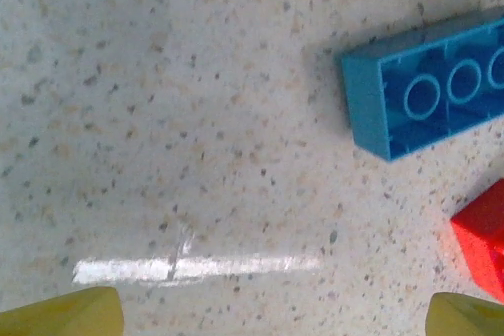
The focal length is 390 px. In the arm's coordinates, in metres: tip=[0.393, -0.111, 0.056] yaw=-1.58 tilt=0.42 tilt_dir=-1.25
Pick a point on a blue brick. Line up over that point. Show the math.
Blue brick: at (448, 79)
Spot straight below the gripper: (223, 229)
Error right in the picture ≈ 0.065 m
Error up in the picture ≈ 0.049 m
Picture right, in the arm's axes = (cos(yaw), sin(yaw)) = (cos(-1.58), sin(-1.58)) = (-0.009, -1.000)
Picture up, in the arm's axes = (-sin(yaw), cos(yaw)) = (1.000, -0.009)
Move = error right × picture right + error up × picture up = 0.065 × (-0.009, -1.000) + 0.049 × (1.000, -0.009) = (0.048, -0.065) m
Goal = tip + move = (0.393, -0.111) + (0.048, -0.065) = (0.441, -0.176) m
Length of the move = √(0.048² + (-0.065)²) = 0.081 m
Already lined up (within 0.02 m)? 0.081 ≥ 0.02, so no
